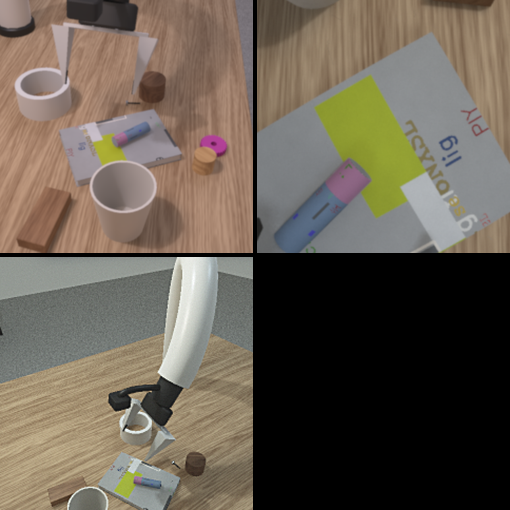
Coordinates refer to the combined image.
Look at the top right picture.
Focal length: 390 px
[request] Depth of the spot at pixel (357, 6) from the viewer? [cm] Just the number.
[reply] 24.6
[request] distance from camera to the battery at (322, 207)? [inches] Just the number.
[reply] 8.2
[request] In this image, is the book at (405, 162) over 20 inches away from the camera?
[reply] no
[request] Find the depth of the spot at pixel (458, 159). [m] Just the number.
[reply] 0.221
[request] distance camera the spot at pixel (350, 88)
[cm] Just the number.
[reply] 22.9
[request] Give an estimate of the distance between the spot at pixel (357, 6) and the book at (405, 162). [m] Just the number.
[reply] 0.105
